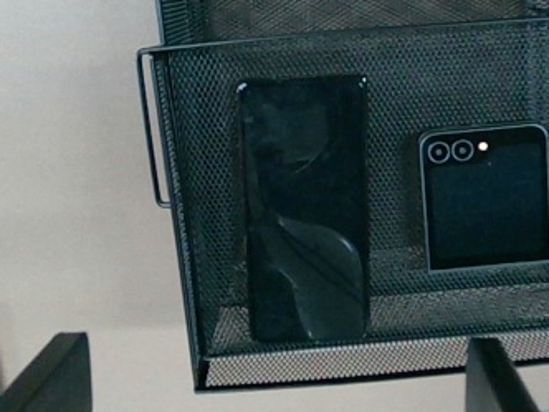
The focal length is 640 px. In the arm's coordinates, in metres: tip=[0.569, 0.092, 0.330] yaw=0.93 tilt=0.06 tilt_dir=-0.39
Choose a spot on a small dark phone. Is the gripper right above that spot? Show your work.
Small dark phone: at (301, 124)
Spot straight below the gripper: (298, 169)
Offset right in the image ~ 0.003 m
Offset up in the image ~ 0.025 m
Image right, in the arm's axes = (cos(yaw), sin(yaw)) = (cos(0.93), sin(0.93)) = (0.598, 0.802)
Image up, in the arm's axes = (-sin(yaw), cos(yaw)) = (-0.802, 0.598)
Move = offset right * image right + offset up * image up = 0.003 * (0.598, 0.802) + 0.025 * (-0.802, 0.598) = (-0.018, 0.017) m
Target = tip + move = (0.569, 0.092) + (-0.018, 0.017) = (0.551, 0.109) m
Distance to move = sqrt((-0.018)**2 + 0.017**2) = 0.025 m
Lined up (within 0.02 m)? 0.025 >= 0.02, so no
